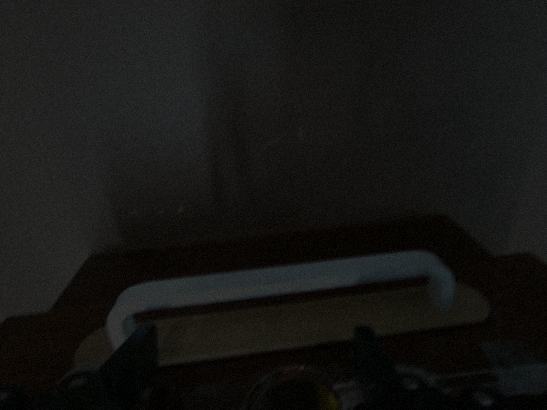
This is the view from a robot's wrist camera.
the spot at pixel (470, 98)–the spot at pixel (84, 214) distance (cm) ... 34.7
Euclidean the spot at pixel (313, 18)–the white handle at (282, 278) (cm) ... 19.0
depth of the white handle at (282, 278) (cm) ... 16.0
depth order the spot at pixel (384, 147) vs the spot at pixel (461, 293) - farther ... spot at pixel (384, 147)
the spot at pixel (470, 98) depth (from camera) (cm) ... 27.5
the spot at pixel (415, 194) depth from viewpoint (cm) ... 31.2
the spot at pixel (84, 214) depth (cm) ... 29.1
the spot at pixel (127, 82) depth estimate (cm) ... 24.6
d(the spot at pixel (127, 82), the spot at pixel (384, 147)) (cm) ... 21.3
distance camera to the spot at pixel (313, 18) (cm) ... 23.8
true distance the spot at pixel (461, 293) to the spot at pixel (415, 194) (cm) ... 13.8
